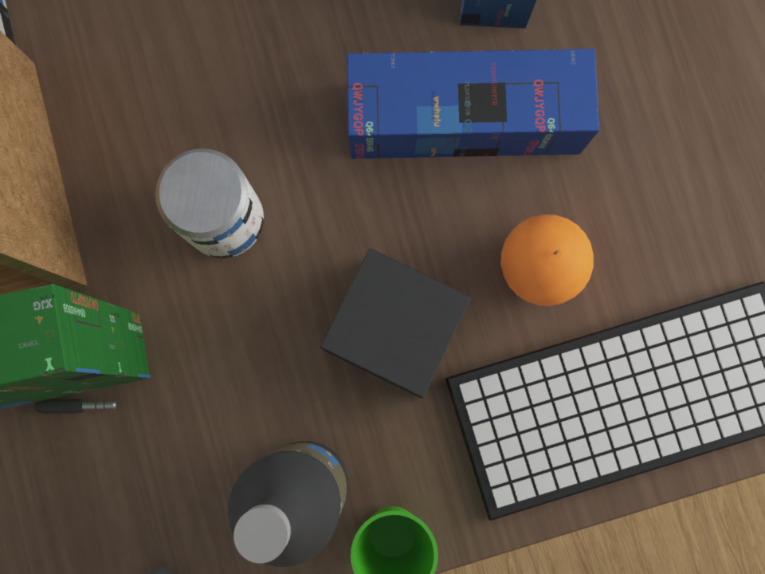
Query: How much larger is the depth of the keyboard @ [615, 402] than that of the bottle @ [288, 504]?
Result: 24.5 centimeters.
Query: distance camera the cup @ [394, 544]
Result: 78.8 centimeters.
Query: Estimate depth: the can @ [209, 202].
Result: 71.8 centimeters.
Query: which one is more distant the point at [716, 442] or the point at [91, 366]
Result: The point at [716, 442].
Query: distance camera the point at [604, 233]
Result: 82.7 centimeters.
Query: Answer this for the image: the point at [166, 155] closer to the camera than the point at [226, 206]? Answer yes or no.
Result: No.
Query: In this image, is the point at [8, 388] over 130 centimeters away from the camera? Answer yes or no.
Result: No.
Query: Find the depth of the point at [49, 38].
Result: 84.9 centimeters.
